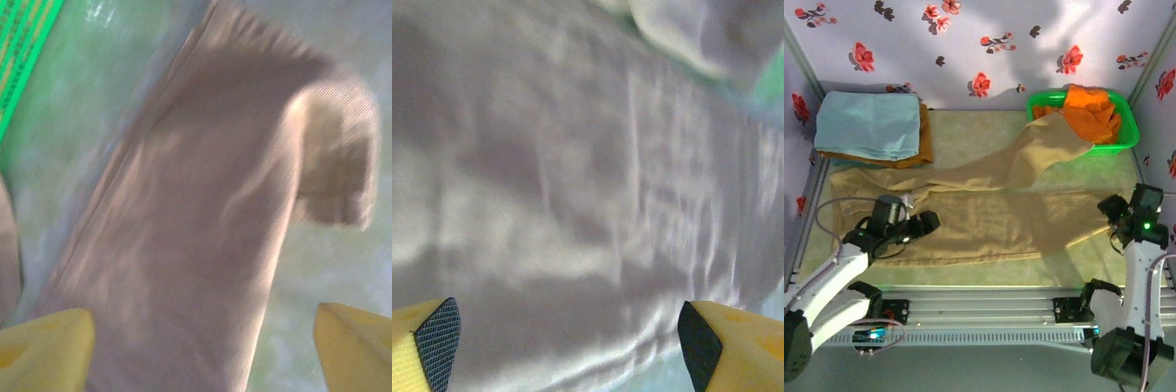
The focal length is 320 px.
- the trousers at 551,180 horizontal side vs hand: Left
- distance from camera to the trousers at 551,180: 19.0 cm
